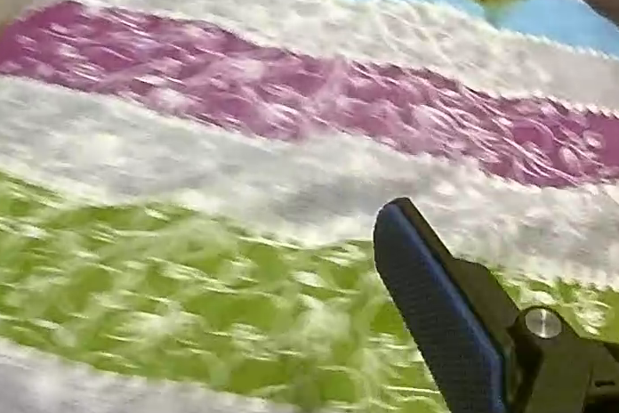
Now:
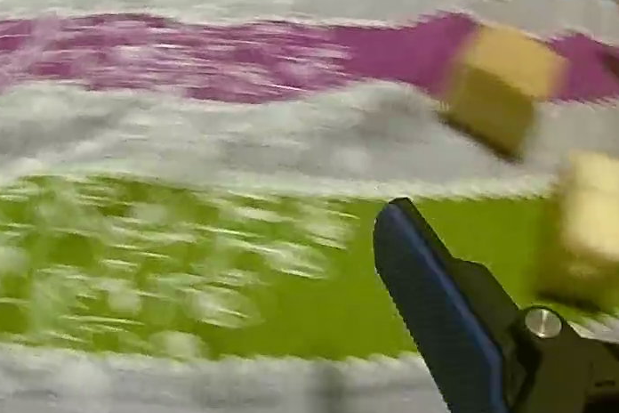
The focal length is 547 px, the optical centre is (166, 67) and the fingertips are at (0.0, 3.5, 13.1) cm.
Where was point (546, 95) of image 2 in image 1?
out of view
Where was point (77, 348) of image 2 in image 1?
out of view
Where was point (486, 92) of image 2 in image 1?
out of view
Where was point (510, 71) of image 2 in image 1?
out of view
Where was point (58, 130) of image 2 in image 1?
[370, 190]
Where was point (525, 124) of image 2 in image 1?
out of view
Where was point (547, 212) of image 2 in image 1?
out of view
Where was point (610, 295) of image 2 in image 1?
out of view
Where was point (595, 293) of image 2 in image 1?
out of view
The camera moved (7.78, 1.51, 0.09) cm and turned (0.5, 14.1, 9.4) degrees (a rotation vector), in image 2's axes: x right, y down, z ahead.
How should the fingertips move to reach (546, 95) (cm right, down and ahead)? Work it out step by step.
Match in image 1: out of view, so can't triangulate
Depth ≈ 18.3 cm
Right of the camera ≈ 15.4 cm
Down from the camera ≈ 1.1 cm
Offset = (right, down, depth) - fingertips = (15.4, 1.1, 18.3) - (0.0, 3.5, 13.1) = (15.4, -2.4, 5.2) cm
Would closing now pinch that exact spot? no
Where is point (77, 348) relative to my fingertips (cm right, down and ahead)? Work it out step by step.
Match in image 1: out of view, so can't triangulate
Depth ≈ 14.4 cm
Right of the camera ≈ -2.6 cm
Down from the camera ≈ 8.2 cm
Offset = (right, down, depth) - fingertips = (-2.6, 8.2, 14.4) - (0.0, 3.5, 13.1) = (-2.6, 4.7, 1.3) cm
Would closing now pinch that exact spot? no
